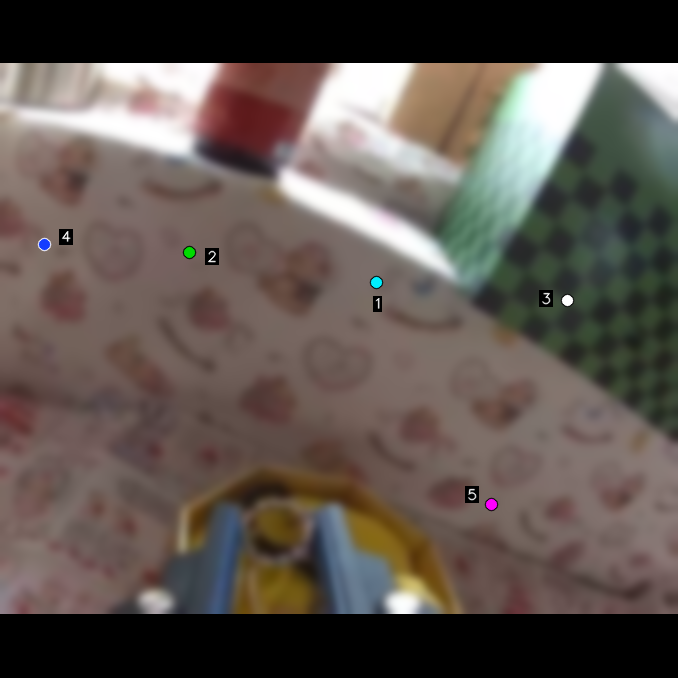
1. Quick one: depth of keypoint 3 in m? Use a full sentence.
The camera sees keypoint 3 at a depth of 0.191 meters.
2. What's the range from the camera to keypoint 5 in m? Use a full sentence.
In this image, the depth of keypoint 5 is roughly 0.280 meters.
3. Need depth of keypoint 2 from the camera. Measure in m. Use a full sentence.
In this image, the depth of keypoint 2 is roughly 0.214 meters.
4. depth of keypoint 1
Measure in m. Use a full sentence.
From the look of it, keypoint 1 is 0.218 meters from the camera.
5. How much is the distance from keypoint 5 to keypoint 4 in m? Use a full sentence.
The Euclidean distance from keypoint 5 to keypoint 4 measures 0.319 meters.
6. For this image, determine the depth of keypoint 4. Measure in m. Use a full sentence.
Seen from the camera, keypoint 4 lies at a depth of 0.211 meters.
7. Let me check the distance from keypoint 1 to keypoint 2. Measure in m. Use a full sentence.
distance from keypoint 1 to keypoint 2 is roughly 0.093 meters
